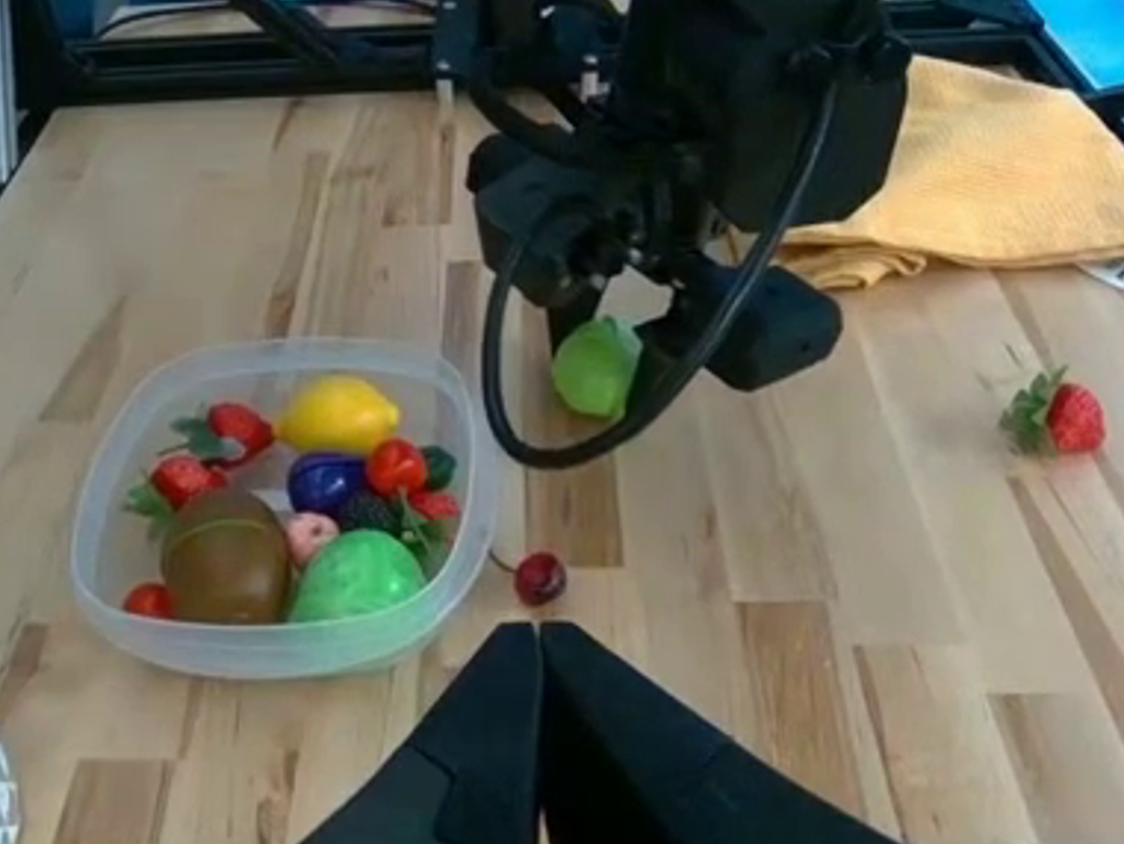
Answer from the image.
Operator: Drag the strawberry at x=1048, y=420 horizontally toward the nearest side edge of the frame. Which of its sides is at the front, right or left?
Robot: right
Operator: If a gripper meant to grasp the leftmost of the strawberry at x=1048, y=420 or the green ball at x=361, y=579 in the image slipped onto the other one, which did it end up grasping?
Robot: the strawberry
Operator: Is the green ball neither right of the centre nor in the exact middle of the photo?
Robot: yes
